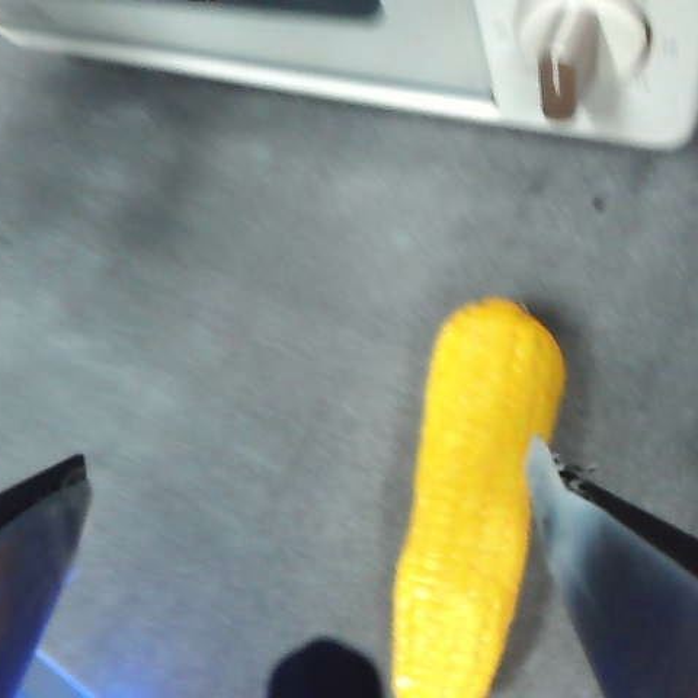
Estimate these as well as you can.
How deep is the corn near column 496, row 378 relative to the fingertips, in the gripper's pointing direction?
82 mm

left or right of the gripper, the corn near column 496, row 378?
right

